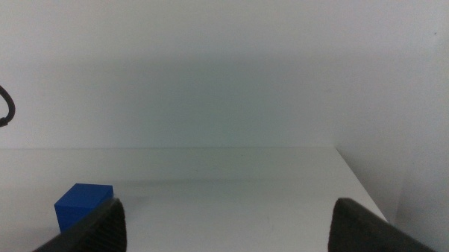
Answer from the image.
(1) Tell me the sideways distance I'd have to cover to line up with the blue cube at (83, 207). (Unit: cm)
Solution: 15.1 cm left.
(2) Depth reading at the blue cube at (83, 207), in cm?
Solution: 38.8 cm.
